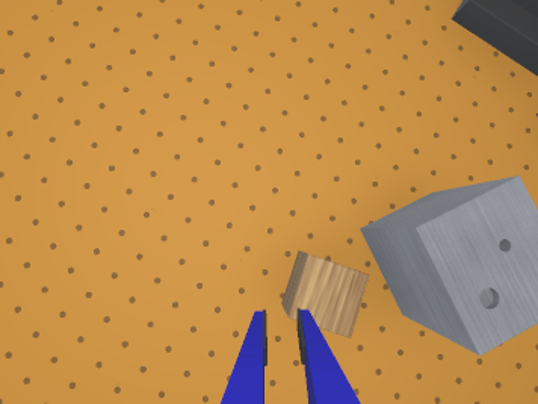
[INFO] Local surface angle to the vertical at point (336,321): 90 degrees
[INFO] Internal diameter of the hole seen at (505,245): 0.6 cm
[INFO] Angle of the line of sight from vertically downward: 7 degrees
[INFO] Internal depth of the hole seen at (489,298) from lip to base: 0.4 cm
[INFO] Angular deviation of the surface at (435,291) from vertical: 0 degrees
